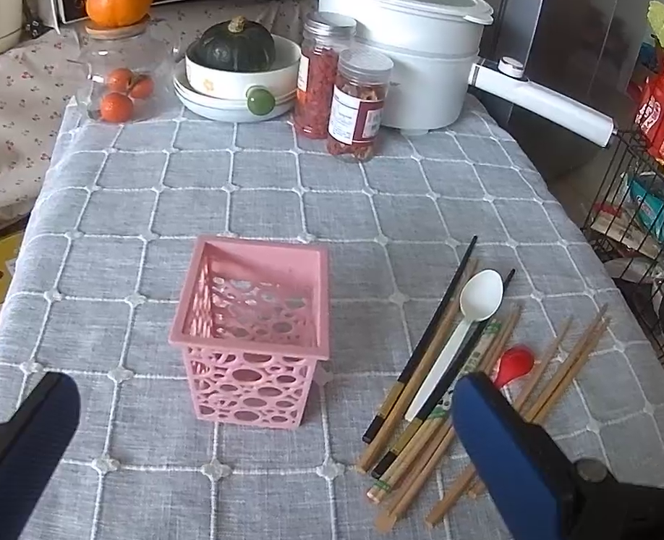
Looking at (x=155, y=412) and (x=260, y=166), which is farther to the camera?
(x=260, y=166)

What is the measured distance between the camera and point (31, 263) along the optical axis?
1.059 feet

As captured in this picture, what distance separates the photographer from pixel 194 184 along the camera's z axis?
42.5 cm

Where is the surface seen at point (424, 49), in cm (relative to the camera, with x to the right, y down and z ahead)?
(11.2, -24.4, 45.0)

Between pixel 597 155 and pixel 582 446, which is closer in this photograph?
pixel 582 446

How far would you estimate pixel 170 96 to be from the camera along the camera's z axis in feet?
1.749

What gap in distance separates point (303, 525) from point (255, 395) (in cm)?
8.5

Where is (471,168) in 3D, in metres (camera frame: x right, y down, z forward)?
(0.173, -0.121, 0.516)

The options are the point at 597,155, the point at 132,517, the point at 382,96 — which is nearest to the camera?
the point at 132,517

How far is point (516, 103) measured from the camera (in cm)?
50.7

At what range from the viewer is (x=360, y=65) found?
41.0cm

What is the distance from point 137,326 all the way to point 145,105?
345mm

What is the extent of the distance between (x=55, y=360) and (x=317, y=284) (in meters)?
0.202

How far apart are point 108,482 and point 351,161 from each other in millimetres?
399

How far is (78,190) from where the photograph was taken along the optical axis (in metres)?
0.390

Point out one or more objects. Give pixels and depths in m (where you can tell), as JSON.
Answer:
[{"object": "squash", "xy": [238, 68], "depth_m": 0.475}, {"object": "pink perforated basket", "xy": [252, 332]}, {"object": "white spoon", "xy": [461, 332], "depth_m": 0.331}, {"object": "grey checked tablecloth", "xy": [211, 520], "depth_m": 0.223}]

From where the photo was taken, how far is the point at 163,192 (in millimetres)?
408

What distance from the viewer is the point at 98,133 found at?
1.523 ft
